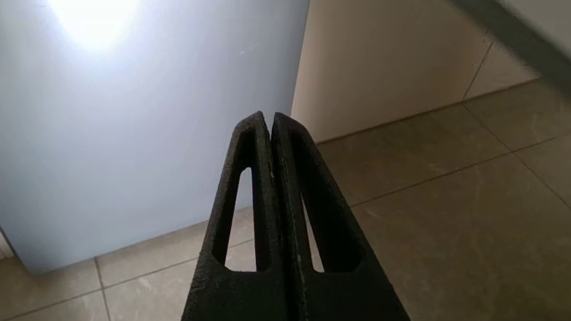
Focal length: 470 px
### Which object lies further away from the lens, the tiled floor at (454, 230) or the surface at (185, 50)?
tiled floor at (454, 230)

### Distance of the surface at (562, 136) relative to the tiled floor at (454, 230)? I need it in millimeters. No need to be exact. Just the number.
565

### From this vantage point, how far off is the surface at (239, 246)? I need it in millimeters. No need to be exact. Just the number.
1148

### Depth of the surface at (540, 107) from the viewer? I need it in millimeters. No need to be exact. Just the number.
1659

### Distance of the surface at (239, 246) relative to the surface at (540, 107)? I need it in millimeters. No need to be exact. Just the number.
1129

